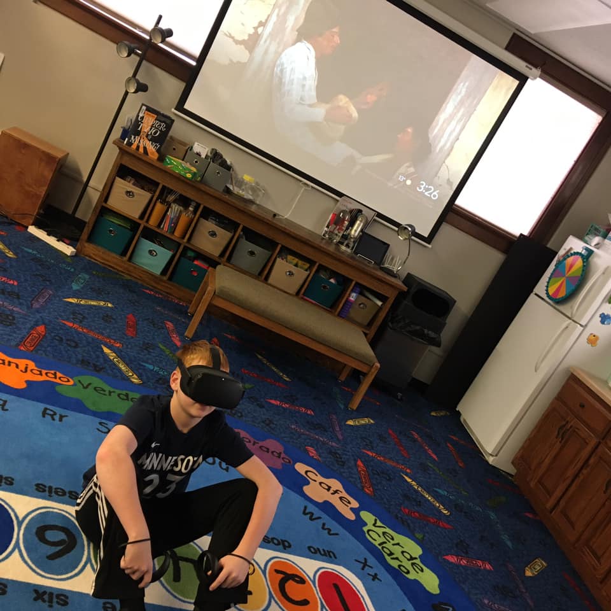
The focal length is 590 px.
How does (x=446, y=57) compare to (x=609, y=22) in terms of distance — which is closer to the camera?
(x=609, y=22)

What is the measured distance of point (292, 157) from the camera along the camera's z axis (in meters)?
4.29

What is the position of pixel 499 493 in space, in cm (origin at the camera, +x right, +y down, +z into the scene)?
(118, 114, 355)

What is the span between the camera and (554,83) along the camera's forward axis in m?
4.36

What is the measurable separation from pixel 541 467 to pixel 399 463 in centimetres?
93

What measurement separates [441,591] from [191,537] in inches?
48.3

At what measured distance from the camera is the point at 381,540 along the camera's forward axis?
8.25ft

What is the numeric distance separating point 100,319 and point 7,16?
2.36 meters

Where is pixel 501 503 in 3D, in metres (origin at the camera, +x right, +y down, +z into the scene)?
(1.16, 1.16, 3.45)

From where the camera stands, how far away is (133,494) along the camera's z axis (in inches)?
56.1

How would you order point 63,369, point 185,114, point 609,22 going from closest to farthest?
1. point 63,369
2. point 609,22
3. point 185,114

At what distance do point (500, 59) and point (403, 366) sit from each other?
2.30 meters

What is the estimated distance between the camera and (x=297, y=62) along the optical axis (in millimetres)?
4125

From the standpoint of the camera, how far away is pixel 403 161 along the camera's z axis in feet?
14.3

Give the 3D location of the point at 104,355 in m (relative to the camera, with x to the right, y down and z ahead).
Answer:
(-0.96, 0.24, 2.80)

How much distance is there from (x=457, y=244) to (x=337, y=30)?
181 cm

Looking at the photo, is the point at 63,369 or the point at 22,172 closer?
the point at 63,369

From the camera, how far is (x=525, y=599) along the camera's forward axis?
2.66 meters

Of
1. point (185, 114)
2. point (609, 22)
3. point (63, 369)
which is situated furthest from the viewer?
point (185, 114)

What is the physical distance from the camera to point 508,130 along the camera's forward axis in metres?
4.43

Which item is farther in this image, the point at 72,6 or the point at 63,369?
the point at 72,6

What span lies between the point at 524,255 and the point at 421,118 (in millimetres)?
1274

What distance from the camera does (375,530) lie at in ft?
8.42
